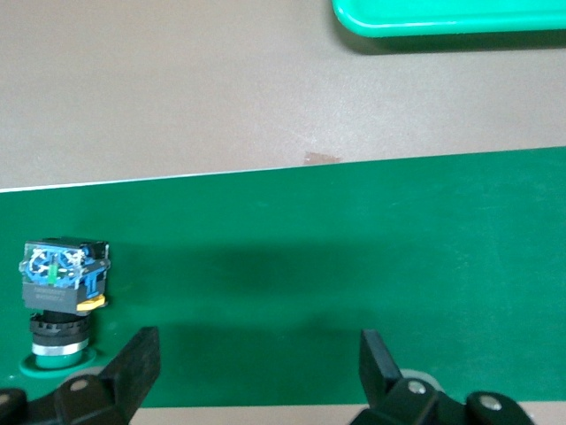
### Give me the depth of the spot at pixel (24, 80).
28.7 centimeters, roughly.

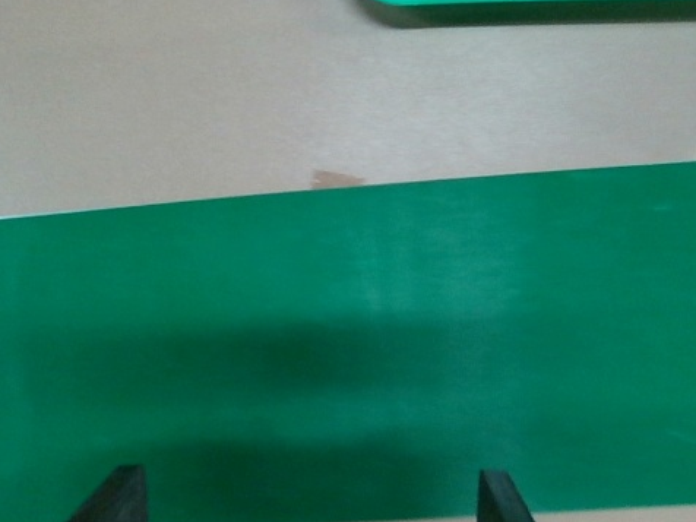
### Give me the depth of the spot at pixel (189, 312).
24.8 centimeters, roughly.

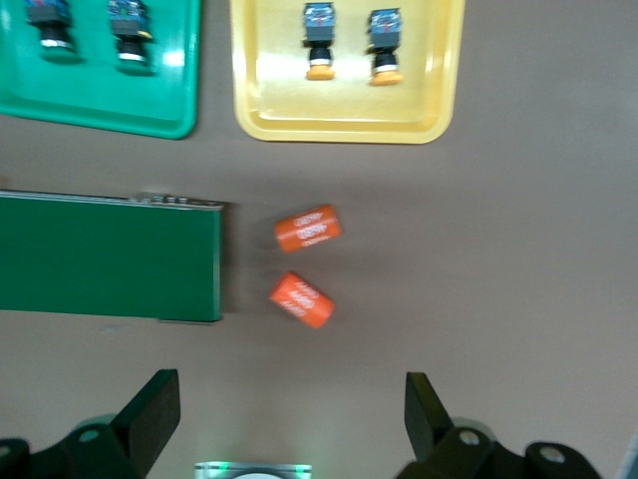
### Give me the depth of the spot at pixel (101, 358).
59.6 centimeters, roughly.

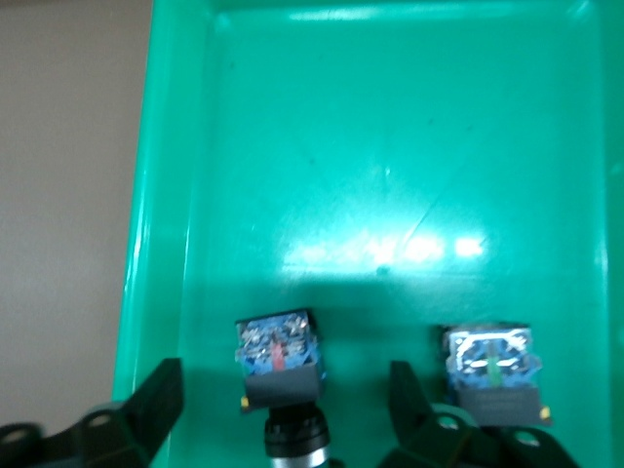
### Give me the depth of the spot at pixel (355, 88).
20.4 centimeters, roughly.

